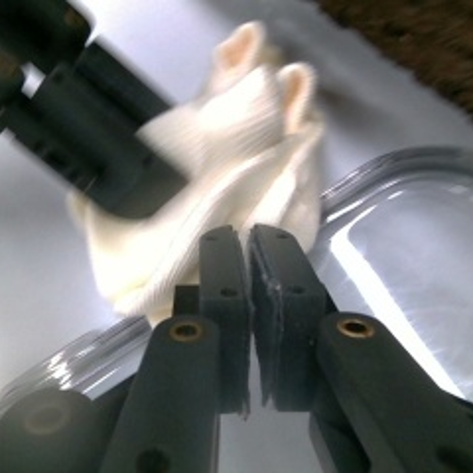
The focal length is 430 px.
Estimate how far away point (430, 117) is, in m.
0.132
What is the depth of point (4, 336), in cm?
15.8
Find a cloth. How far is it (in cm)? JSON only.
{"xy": [237, 138], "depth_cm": 10.3}
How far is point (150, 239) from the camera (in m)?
0.108
